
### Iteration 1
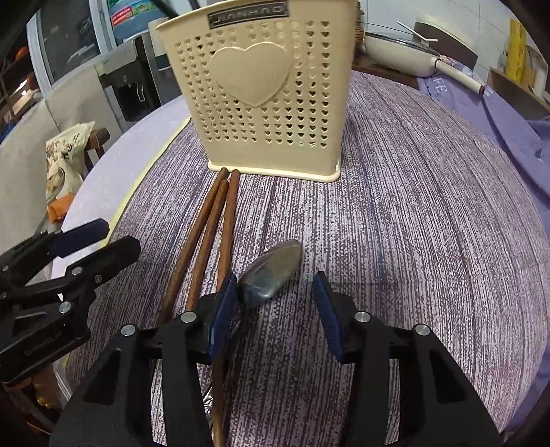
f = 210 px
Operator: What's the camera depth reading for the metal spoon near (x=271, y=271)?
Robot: 4.9 inches
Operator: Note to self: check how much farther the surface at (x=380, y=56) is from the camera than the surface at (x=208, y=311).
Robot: 15.0 inches
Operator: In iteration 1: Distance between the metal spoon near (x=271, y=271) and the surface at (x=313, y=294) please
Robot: 1.2 inches

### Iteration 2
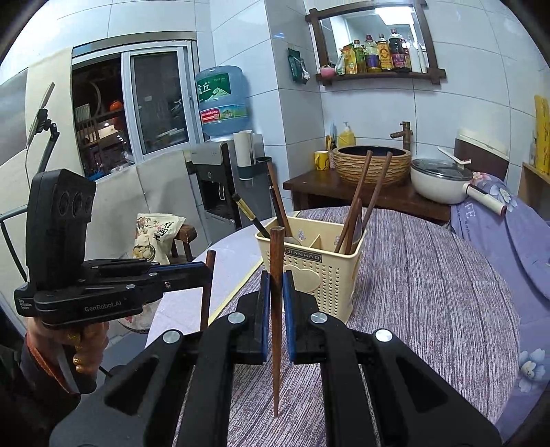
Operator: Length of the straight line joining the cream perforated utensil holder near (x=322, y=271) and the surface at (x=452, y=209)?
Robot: 26.2 inches
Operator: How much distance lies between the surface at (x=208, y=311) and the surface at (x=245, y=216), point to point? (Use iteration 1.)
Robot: 3.6 inches
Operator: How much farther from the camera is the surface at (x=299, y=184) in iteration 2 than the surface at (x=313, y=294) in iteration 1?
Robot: 34.3 inches
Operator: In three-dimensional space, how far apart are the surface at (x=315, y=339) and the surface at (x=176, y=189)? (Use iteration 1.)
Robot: 7.2 inches
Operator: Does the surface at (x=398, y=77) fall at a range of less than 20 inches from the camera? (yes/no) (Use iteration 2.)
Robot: no
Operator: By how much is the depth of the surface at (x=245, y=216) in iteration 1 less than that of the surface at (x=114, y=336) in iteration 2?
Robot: 24.3 inches
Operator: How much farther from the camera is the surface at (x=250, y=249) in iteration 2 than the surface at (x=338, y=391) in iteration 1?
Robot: 17.9 inches
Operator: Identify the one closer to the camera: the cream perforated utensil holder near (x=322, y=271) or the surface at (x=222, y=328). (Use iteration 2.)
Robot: the surface at (x=222, y=328)
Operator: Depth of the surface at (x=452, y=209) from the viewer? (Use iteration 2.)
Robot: 22.2 inches
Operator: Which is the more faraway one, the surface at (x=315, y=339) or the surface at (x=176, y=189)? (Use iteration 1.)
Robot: the surface at (x=176, y=189)
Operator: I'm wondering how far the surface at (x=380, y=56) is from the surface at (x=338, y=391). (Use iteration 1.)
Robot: 31.3 inches
